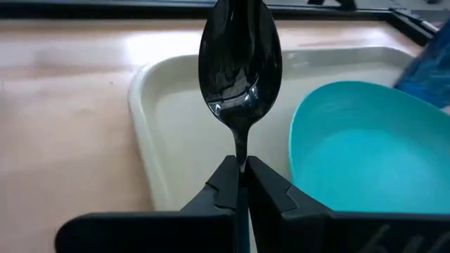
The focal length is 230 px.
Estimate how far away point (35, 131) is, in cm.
17.2
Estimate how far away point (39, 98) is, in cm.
19.1
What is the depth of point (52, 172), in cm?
15.8
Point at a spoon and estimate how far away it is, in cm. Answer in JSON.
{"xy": [240, 55], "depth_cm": 9.4}
